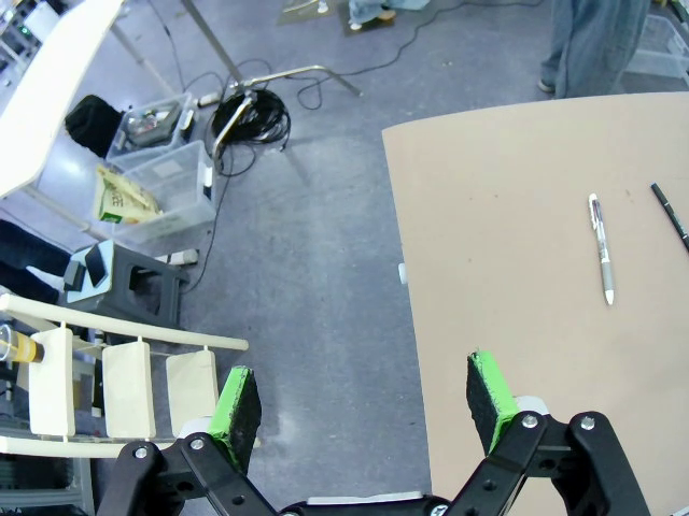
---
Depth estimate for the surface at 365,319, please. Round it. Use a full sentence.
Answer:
Along the camera's viewing axis, the surface at 365,319 is 139 cm out.
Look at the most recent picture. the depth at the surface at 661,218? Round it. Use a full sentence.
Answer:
The camera is separated from the surface at 661,218 by 39 cm.
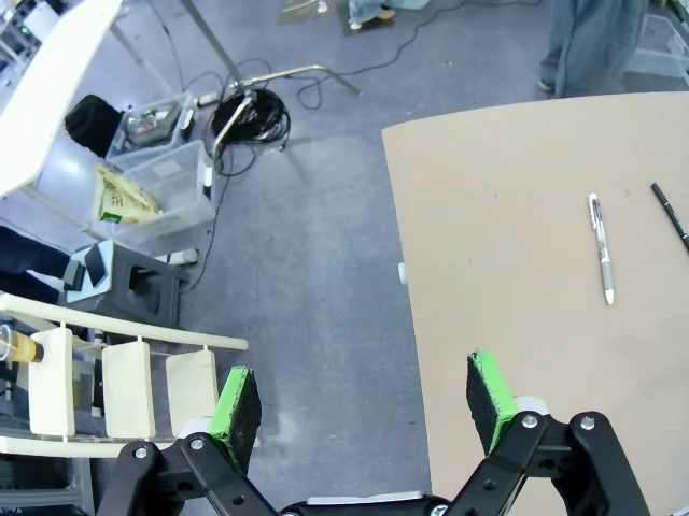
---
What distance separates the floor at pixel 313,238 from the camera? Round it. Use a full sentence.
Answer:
In this image, the depth of the floor at pixel 313,238 is roughly 155 cm.
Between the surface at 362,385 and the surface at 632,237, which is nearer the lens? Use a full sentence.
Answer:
Of the two, the surface at 632,237 and the surface at 362,385, the one nearest the camera is the surface at 632,237.
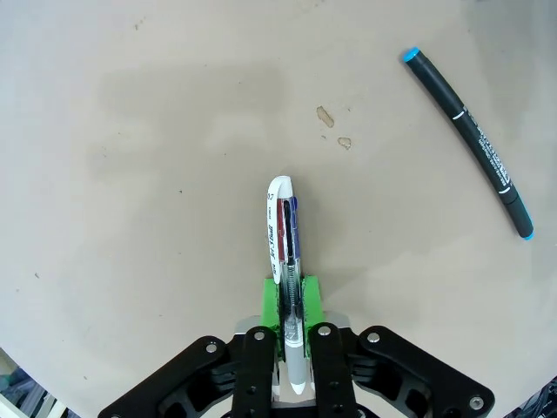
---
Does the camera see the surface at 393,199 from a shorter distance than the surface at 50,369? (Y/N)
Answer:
Y
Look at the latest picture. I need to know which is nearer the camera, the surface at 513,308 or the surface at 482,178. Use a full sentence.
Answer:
For the surface at 513,308 versus the surface at 482,178, closer to the camera is the surface at 482,178.
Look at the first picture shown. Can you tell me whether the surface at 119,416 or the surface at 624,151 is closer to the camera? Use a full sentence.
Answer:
From the camera's viewpoint, the closer of the surface at 119,416 and the surface at 624,151 is the surface at 624,151.
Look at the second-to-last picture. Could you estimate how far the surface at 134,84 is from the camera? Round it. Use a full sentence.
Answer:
The distance from the camera to the surface at 134,84 is 239 cm.
